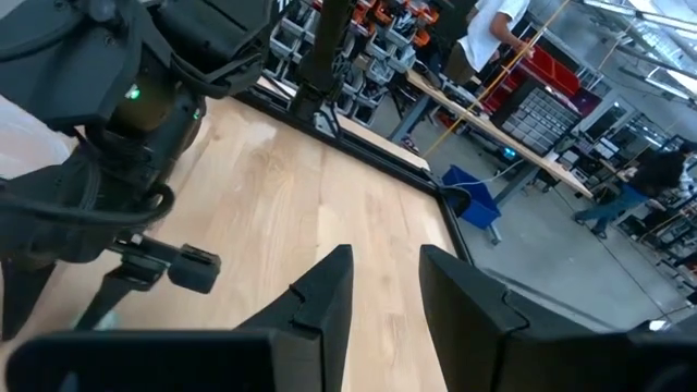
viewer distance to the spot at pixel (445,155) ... 365.8 cm
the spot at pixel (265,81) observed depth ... 76.5 cm
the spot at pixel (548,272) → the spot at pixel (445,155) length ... 145.3 cm
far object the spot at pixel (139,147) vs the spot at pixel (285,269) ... The spot at pixel (285,269)
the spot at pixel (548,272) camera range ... 304.9 cm
